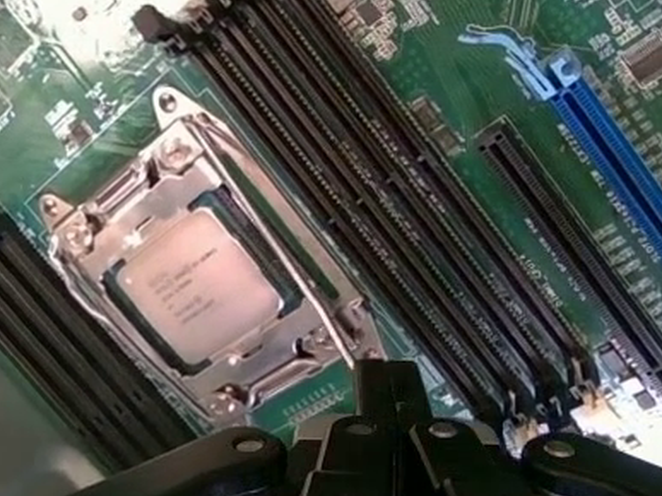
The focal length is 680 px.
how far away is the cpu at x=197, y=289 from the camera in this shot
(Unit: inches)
~8 inches.

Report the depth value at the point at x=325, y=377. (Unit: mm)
~214 millimeters.

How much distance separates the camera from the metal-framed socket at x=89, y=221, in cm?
~21 centimeters.

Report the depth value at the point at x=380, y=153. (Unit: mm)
~177 millimeters.

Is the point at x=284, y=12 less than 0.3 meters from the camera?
Yes.

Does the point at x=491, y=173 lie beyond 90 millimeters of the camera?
Yes.

